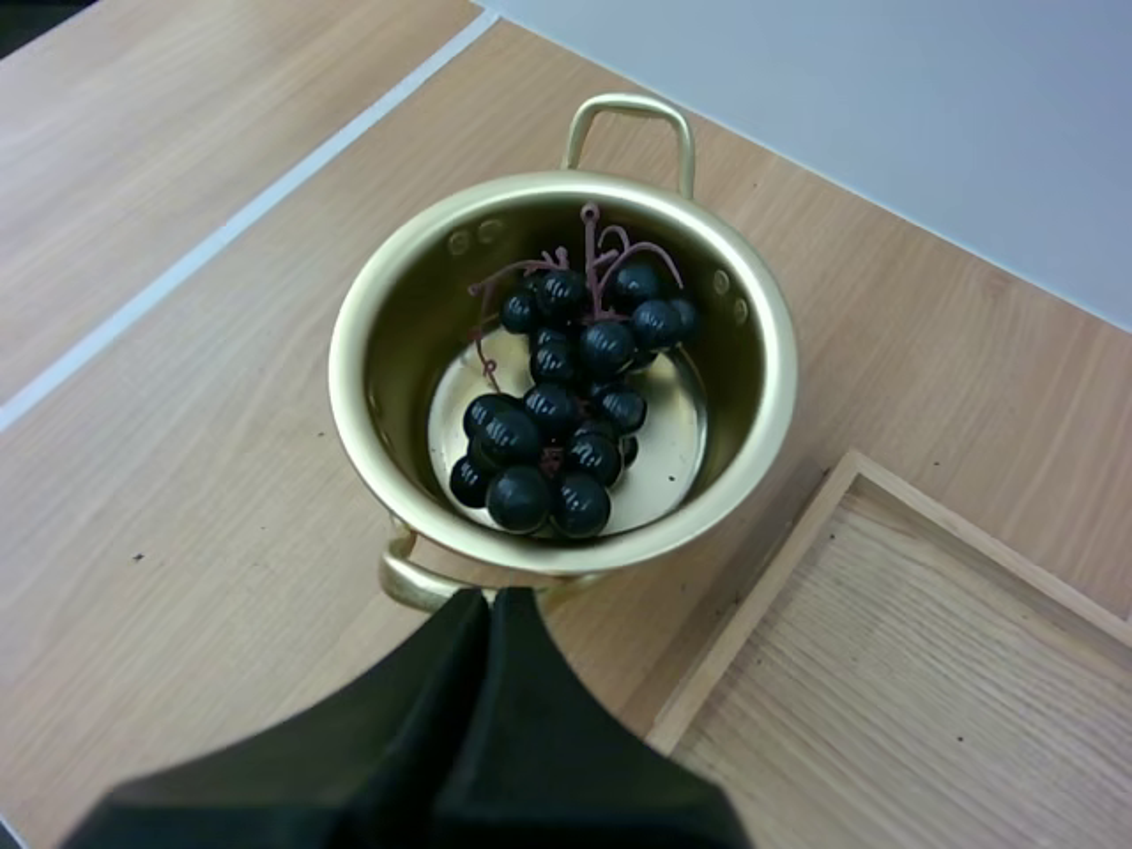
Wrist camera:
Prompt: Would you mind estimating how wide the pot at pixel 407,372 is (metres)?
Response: 0.164 m.

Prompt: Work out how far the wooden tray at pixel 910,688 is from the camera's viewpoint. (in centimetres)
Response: 25.0 cm.

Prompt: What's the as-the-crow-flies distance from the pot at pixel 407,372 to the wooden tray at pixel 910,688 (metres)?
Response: 0.231 m.

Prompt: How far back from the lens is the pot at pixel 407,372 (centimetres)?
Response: 28.9 cm.

